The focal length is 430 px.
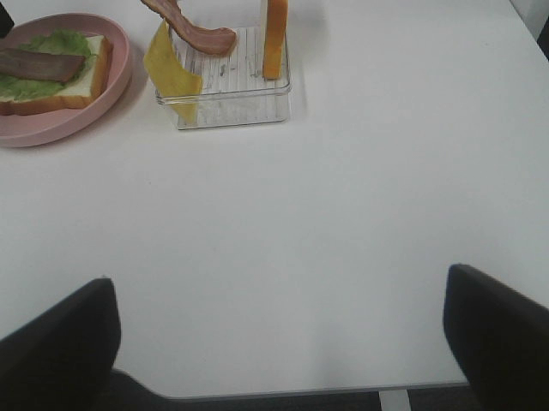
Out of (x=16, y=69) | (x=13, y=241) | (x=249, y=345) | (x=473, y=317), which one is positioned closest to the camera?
(x=473, y=317)

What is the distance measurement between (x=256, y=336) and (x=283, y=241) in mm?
81

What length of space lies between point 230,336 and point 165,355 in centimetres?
4.9

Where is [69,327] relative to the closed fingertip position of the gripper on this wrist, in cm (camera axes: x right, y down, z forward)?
(-4.5, -0.1, -2.7)

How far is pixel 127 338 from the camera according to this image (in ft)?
1.07

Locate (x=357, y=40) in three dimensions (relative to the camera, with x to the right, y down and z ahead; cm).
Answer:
(9.8, -17.7, 51.0)

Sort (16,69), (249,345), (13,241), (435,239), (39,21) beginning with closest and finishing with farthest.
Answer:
(249,345) → (435,239) → (13,241) → (16,69) → (39,21)

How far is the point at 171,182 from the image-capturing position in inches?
16.13

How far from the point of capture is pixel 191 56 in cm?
51.0

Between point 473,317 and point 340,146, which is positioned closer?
point 473,317

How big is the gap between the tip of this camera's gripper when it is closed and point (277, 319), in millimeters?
217

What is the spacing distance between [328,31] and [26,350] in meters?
0.51

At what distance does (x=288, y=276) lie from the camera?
34.5 cm

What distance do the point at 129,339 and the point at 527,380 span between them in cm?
29.9

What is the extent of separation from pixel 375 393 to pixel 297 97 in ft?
0.97

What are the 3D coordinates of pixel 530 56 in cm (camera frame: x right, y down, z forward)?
(27.9, -14.6, 47.1)

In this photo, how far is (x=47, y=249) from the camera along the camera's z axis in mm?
378

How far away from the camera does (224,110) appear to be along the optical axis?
426 mm

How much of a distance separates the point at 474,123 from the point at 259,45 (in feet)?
0.86

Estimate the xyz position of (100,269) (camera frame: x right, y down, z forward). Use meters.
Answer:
(-0.146, 0.067, 0.363)

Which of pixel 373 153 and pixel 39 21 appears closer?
pixel 373 153

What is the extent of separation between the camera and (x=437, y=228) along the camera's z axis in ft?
1.18

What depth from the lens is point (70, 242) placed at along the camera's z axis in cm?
38.0

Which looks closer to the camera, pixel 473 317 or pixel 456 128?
pixel 473 317

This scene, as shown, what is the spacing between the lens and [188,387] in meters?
0.30

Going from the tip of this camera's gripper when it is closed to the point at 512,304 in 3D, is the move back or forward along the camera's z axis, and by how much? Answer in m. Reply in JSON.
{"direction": "back", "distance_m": 0.028}

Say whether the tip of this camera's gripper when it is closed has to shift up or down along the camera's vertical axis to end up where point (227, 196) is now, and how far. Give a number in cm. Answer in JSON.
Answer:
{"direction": "up", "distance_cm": 2.5}
